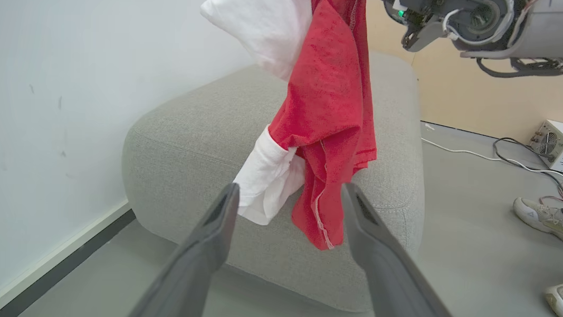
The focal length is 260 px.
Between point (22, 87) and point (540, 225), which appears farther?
point (540, 225)

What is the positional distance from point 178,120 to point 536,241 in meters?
0.997

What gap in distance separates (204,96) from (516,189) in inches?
44.14

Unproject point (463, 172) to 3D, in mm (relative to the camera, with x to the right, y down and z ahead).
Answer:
(722, 53, 974)

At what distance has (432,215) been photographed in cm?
74.8

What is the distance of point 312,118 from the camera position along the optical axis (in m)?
0.264

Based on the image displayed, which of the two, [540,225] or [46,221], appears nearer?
[46,221]

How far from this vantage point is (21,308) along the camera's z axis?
443mm

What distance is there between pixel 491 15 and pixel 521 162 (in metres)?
1.265

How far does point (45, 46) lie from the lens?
419 mm

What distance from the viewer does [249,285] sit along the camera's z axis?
1.774 ft

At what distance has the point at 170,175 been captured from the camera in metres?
0.427

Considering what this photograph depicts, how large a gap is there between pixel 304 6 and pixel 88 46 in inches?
17.03

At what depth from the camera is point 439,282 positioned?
0.552 m

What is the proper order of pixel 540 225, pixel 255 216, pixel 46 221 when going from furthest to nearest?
pixel 540 225 → pixel 46 221 → pixel 255 216

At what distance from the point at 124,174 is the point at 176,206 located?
12.4 centimetres

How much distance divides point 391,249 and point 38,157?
581 millimetres

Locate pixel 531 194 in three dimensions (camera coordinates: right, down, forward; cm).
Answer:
(92.2, 12.9, 87.0)

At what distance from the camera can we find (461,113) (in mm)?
1267

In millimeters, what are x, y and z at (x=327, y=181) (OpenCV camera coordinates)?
(51, 25, 281)

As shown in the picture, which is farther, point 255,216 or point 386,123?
point 386,123

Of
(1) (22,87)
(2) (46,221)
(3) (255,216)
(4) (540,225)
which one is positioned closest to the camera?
(3) (255,216)

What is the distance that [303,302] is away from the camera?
1.696 ft
